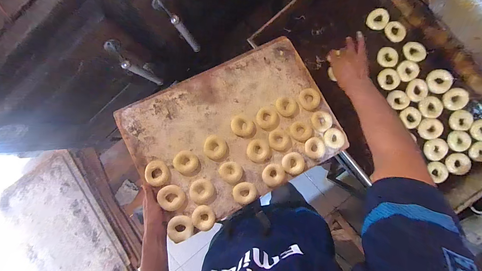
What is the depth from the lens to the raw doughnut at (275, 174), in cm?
62.4
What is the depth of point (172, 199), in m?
0.586
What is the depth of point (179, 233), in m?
0.579
